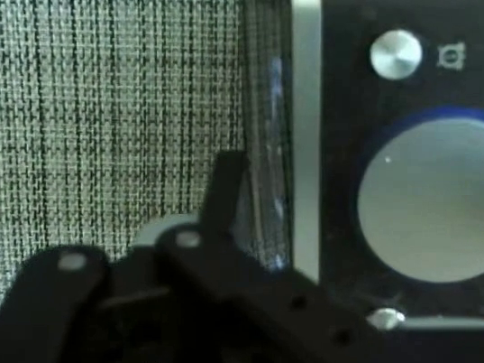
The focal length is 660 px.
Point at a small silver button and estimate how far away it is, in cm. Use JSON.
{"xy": [397, 51], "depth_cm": 13.4}
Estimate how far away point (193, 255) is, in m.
0.110
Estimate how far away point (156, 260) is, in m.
0.113
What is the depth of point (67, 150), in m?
0.203
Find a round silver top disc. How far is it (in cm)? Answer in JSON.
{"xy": [446, 198], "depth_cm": 14.1}
